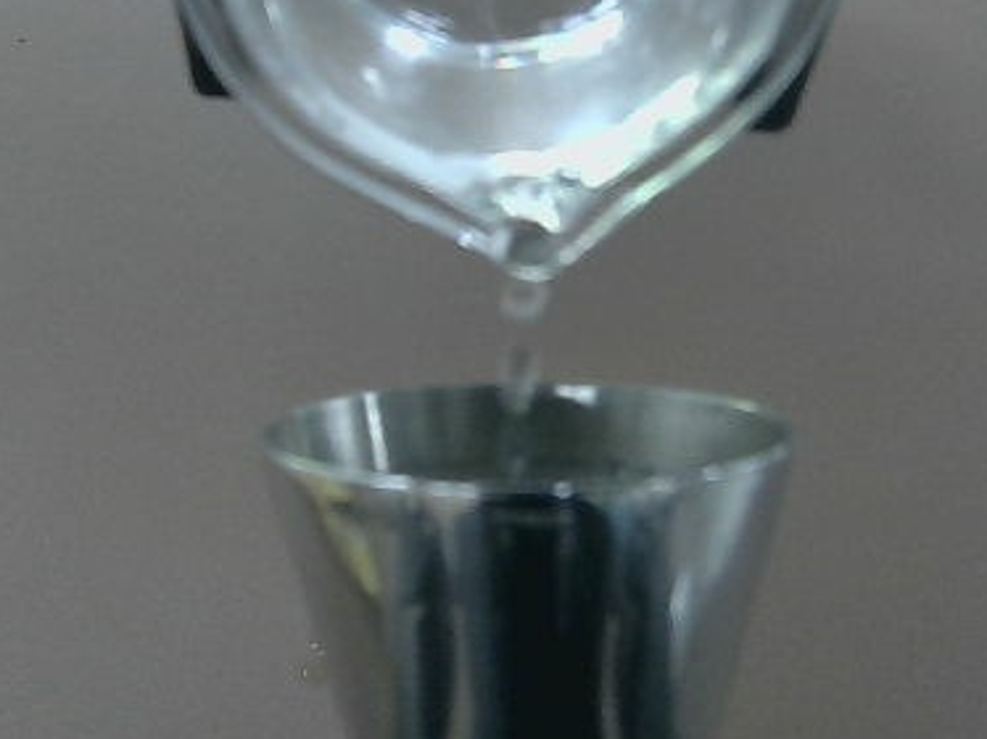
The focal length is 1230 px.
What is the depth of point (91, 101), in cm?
47.3
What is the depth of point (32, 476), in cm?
33.7
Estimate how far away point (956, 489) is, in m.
0.33
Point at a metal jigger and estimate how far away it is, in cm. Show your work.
Pixel: (531, 574)
Edge pixels: (312, 608), (745, 608)
Size in the image = 745 − 312 = 433 px
True size ≈ 3.6 cm
Distance = focal length × true size / size in the image = 1230 × 3.6 / 433 = 10.2 cm
